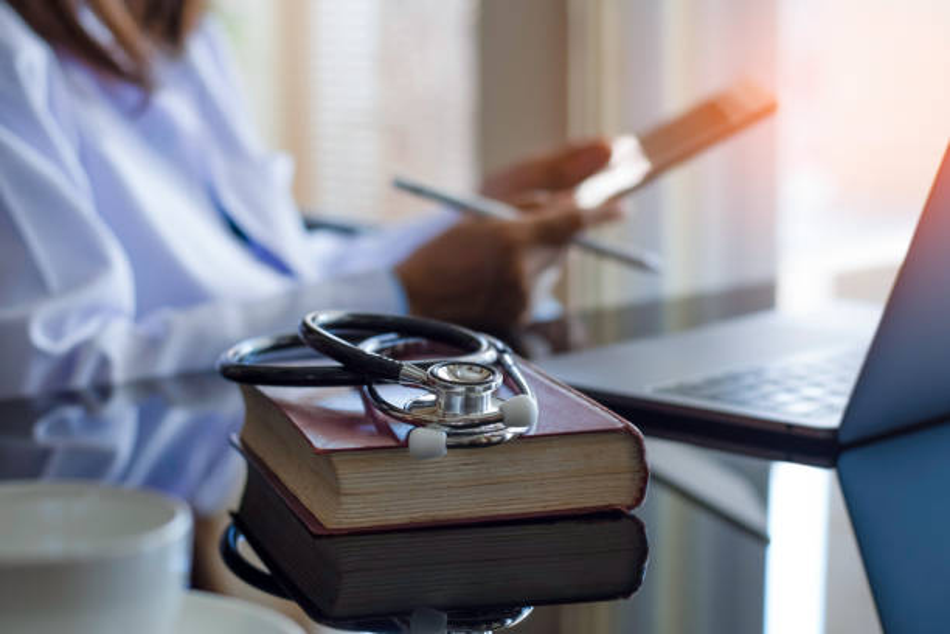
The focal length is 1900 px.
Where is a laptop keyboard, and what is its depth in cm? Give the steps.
Position in the image: (781, 386)
Edge pixels: (654, 390), (856, 378)
Size in pixels = sqrt((856 - 654)**2 + (390 - 378)**2) = 202 px
Real size ~ 10.0 cm
Depth = focal length * real size / size in pixels = 1900 * 10.0 / 202 = 94.1 cm
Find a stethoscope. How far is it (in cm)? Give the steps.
Position in the image: (376, 364)
Edge pixels: (230, 348), (534, 404)
Size in pixels = sqrt((534 - 230)**2 + (404 - 348)**2) = 309 px
Real size ~ 11.6 cm
Depth = focal length * real size / size in pixels = 1900 * 11.6 / 309 = 71.3 cm
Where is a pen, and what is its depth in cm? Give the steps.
Position in the image: (511, 213)
Edge pixels: (393, 179), (657, 266)
Size in pixels = sqrt((657 - 393)**2 + (266 - 179)**2) = 278 px
Real size ~ 18.9 cm
Depth = focal length * real size / size in pixels = 1900 * 18.9 / 278 = 129.2 cm
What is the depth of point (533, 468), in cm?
70.0
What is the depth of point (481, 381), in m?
0.703
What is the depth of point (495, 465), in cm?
69.6
